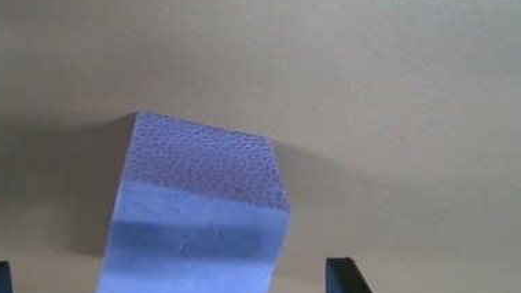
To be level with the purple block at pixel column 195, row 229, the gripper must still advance 1.3cm.
